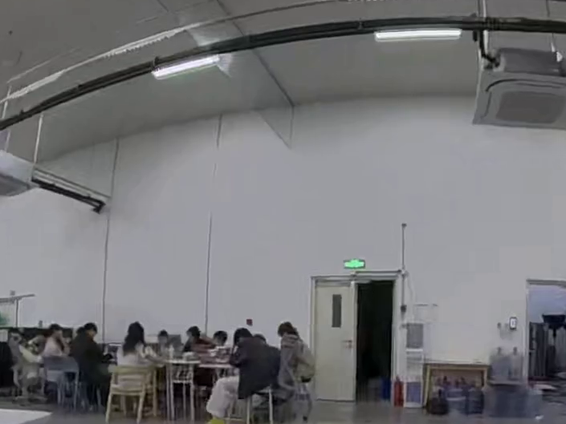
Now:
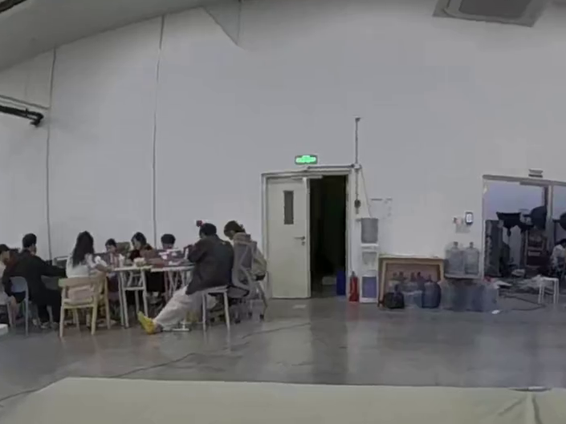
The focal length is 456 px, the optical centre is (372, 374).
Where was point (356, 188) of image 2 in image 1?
[403, 294]
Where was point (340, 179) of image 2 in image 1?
[386, 285]
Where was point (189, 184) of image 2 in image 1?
[241, 280]
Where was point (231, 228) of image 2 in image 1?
[283, 328]
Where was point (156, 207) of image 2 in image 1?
[209, 301]
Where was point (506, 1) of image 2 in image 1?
[541, 106]
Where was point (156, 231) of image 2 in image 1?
[209, 325]
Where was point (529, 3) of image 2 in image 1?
[563, 107]
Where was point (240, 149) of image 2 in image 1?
[291, 251]
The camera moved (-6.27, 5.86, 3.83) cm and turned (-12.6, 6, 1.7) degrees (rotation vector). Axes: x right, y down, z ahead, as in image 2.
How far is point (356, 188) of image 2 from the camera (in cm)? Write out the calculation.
Same point in image 1: (403, 294)
Lens distortion: too large to triangulate
Estimated depth ≈ 676.7 cm
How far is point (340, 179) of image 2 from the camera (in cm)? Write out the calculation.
Same point in image 1: (386, 285)
Lens distortion: too large to triangulate
Estimated depth ≈ 695.2 cm
